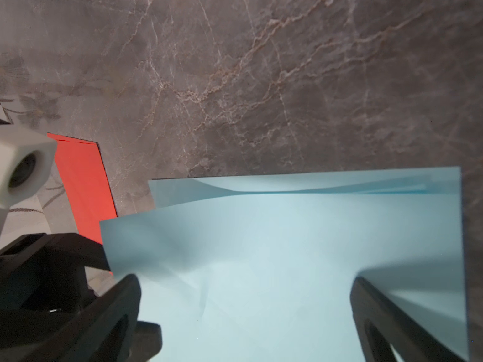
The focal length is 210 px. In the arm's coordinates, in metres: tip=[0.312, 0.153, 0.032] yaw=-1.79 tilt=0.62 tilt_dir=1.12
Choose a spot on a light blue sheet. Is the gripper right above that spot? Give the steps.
Light blue sheet: at (246, 266)
Spot straight below the gripper: (272, 254)
Offset right in the picture: about -0.016 m
Offset up in the picture: about -0.015 m
Picture right, in the arm's axes = (cos(yaw), sin(yaw)) = (cos(-1.79), sin(-1.79)) = (-0.217, -0.976)
Picture up, in the arm's axes = (-sin(yaw), cos(yaw)) = (0.976, -0.217)
Move = offset right * picture right + offset up * picture up = -0.016 * (-0.217, -0.976) + (-0.015) * (0.976, -0.217) = (-0.011, 0.019) m
Target = tip + move = (0.312, 0.153) + (-0.011, 0.019) = (0.301, 0.172) m
Length of the move = sqrt((-0.011)^2 + 0.019^2) = 0.022 m
Lined up (within 0.02 m)? 0.022 >= 0.02, so no
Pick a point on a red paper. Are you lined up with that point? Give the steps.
Red paper: at (79, 162)
Spot straight below the gripper: (272, 254)
Offset right in the picture: about -0.280 m
Offset up in the picture: about -0.004 m
Picture right, in the arm's axes = (cos(yaw), sin(yaw)) = (cos(-1.79), sin(-1.79)) = (-0.217, -0.976)
Picture up, in the arm's axes = (-sin(yaw), cos(yaw)) = (0.976, -0.217)
Move = offset right * picture right + offset up * picture up = -0.280 * (-0.217, -0.976) + (-0.004) * (0.976, -0.217) = (0.057, 0.274) m
Target = tip + move = (0.312, 0.153) + (0.057, 0.274) = (0.369, 0.427) m
Length of the move = sqrt(0.057^2 + 0.274^2) = 0.280 m
Lined up (within 0.02 m)? 0.280 >= 0.02, so no
